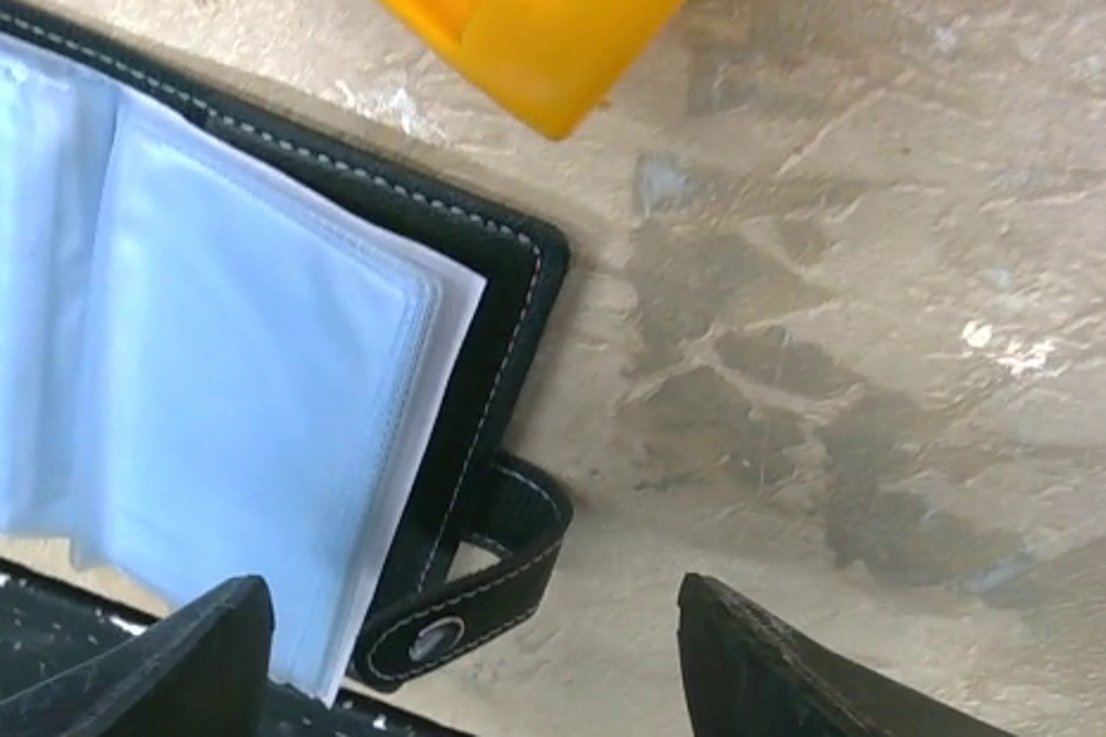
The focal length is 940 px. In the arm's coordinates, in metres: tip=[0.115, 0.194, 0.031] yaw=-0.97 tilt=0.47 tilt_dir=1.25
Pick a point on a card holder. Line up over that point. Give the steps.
Card holder: at (324, 426)
Going straight down, the gripper lands at: (469, 600)
Offset right in the picture ≈ -0.024 m
Offset up in the picture ≈ 0.025 m
Picture right, in the arm's axes = (cos(yaw), sin(yaw)) = (cos(-0.97), sin(-0.97)) = (0.565, -0.825)
Picture up, in the arm's axes = (-sin(yaw), cos(yaw)) = (0.825, 0.565)
Move = offset right * picture right + offset up * picture up = -0.024 * (0.565, -0.825) + 0.025 * (0.825, 0.565) = (0.007, 0.034) m
Target = tip + move = (0.115, 0.194) + (0.007, 0.034) = (0.122, 0.228) m
Distance to move = sqrt(0.007^2 + 0.034^2) = 0.035 m
Already lined up (within 0.02 m)? 0.035 >= 0.02, so no
